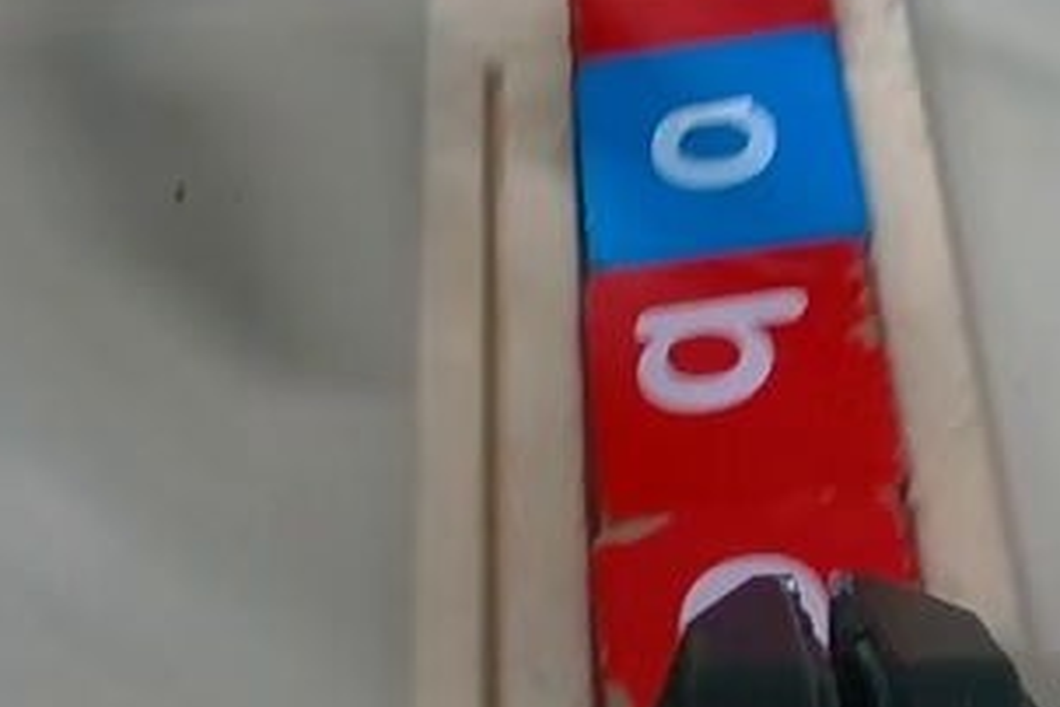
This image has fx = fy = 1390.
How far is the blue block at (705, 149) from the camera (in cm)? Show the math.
Real size ≈ 3.1 cm
Edge pixels: (580, 164), (851, 132)
Size in the image = √((851 - 580)² + (164 - 132)²) = 273 px
Depth = focal length × real size / size in the image = 1390 × 3.1 / 273 = 15.8 cm
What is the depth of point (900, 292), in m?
0.157
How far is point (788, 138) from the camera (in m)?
0.159
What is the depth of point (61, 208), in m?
0.179
